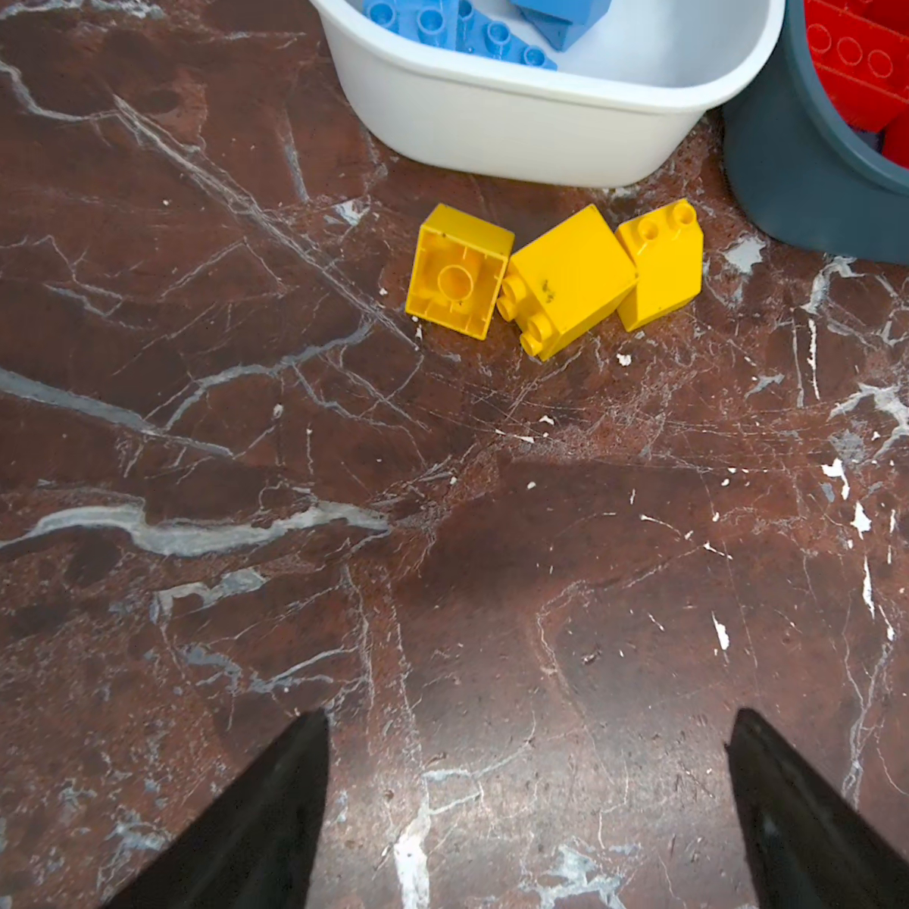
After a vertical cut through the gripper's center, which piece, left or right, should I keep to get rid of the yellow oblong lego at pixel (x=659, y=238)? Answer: Left.
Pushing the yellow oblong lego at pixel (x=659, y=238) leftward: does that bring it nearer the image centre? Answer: Yes.
